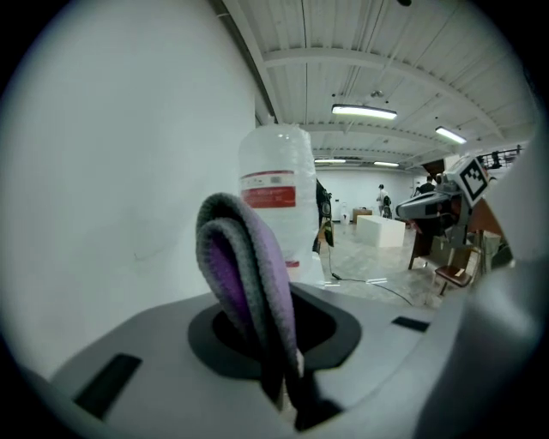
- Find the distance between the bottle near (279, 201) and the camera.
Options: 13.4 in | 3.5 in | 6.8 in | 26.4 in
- 13.4 in
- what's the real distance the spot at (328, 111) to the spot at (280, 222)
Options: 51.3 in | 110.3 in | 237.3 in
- 110.3 in
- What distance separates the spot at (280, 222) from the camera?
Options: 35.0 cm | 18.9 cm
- 35.0 cm
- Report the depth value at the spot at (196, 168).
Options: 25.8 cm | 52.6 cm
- 52.6 cm
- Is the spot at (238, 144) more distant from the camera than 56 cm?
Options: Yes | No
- Yes
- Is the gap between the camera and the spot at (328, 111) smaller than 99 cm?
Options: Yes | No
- No
